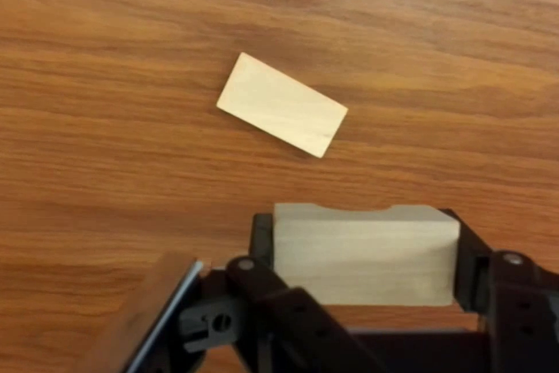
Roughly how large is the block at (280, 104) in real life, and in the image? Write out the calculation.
True size ≈ 6.1 cm
Endpoints: (228, 78), (335, 133)
Size in the image = √((335 - 228)² + (133 - 78)²) = 120 px
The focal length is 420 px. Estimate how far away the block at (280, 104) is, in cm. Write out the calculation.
Depth = focal length · true size / size in the image = 420 · 6.1 / 120 = 21.4 cm
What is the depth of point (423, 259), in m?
0.147
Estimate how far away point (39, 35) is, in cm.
21.5
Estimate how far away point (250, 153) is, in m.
0.240
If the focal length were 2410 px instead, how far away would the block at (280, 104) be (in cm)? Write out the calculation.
Depth = focal length · true size / size in the image = 2410 · 6.1 / 120 = 122.5 cm
